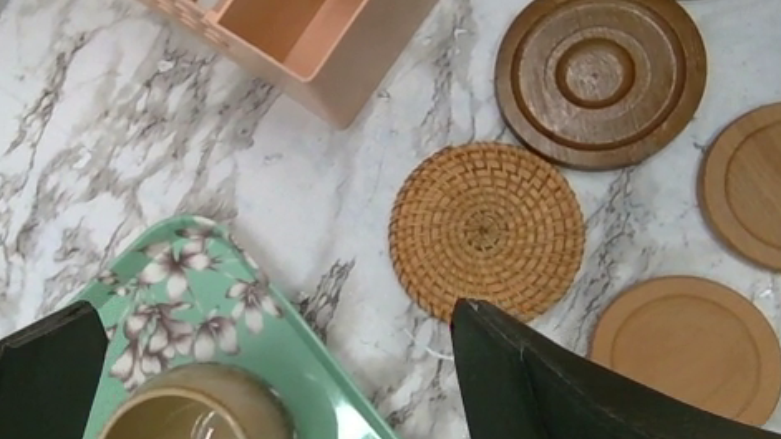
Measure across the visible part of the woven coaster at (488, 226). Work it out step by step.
Real span ≈ 10.6 cm
Edges: (390, 231), (584, 231)
Apparent span = 584 − 390 = 194 px
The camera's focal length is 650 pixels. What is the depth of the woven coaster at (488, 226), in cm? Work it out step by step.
Depth = focal length × real span / apparent span = 650 × 10.6 / 194 = 35.5 cm
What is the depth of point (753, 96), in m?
0.343
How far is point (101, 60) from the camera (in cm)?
45.2
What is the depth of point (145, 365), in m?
0.410
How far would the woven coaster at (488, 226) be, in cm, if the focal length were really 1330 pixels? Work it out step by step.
Depth = focal length × real span / apparent span = 1330 × 10.6 / 194 = 72.7 cm
